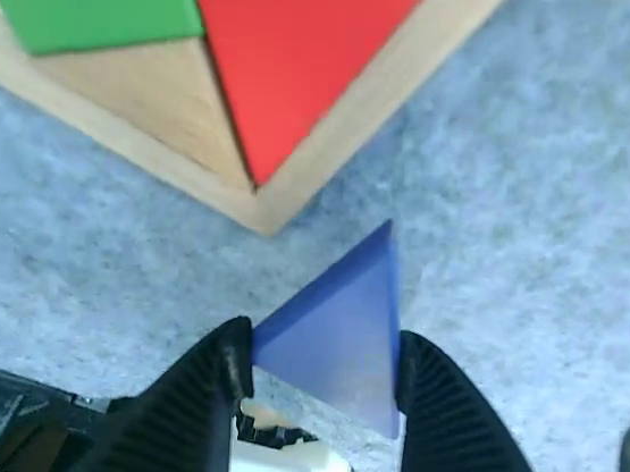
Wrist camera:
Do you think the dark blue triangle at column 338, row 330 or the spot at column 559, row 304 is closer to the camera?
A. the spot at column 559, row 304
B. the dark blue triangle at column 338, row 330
B
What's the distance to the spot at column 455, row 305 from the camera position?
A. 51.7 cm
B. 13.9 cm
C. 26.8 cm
B
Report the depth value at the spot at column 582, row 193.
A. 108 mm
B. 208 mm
A
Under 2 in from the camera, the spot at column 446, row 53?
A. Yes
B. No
B
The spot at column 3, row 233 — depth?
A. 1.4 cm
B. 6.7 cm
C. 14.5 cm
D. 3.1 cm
C
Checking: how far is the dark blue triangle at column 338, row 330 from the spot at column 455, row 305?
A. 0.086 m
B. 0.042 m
B
